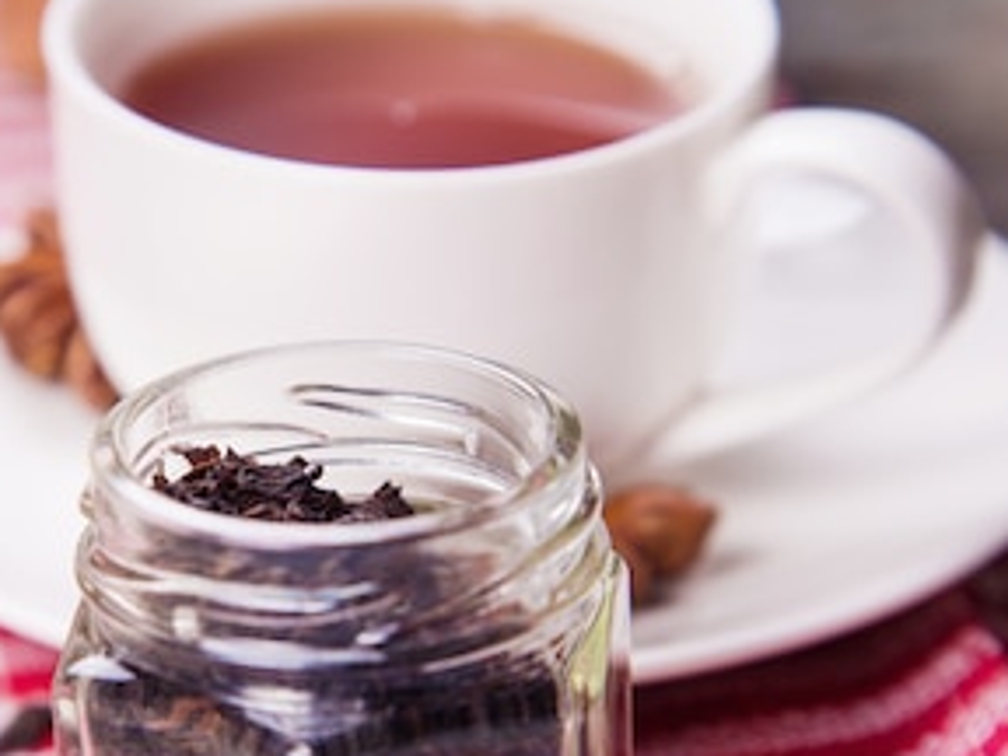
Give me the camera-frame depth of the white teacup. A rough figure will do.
449mm
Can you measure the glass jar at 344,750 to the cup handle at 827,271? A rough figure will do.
169mm
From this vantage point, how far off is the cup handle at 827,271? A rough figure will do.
531mm
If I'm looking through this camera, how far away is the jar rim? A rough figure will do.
415mm
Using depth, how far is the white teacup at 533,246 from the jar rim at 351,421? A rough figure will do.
42mm
